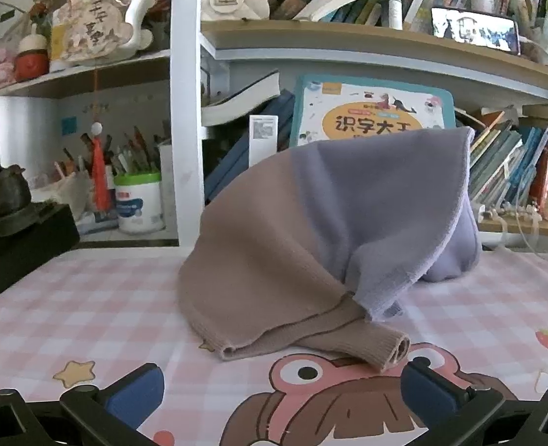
Relative to the camera, pixel [194, 430] sits at a depth of 17.3 centimetres.
As the crow flies, pixel [179, 363] to pixel [391, 121] is 42.0 centimetres.
Along the camera's viewing axis, pixel [216, 223] is 36.9 centimetres out.
Seen from the camera, pixel [391, 121] lies at a depth of 48.8 centimetres.
Looking at pixel [545, 241] and pixel [393, 211], the one further back is pixel [545, 241].
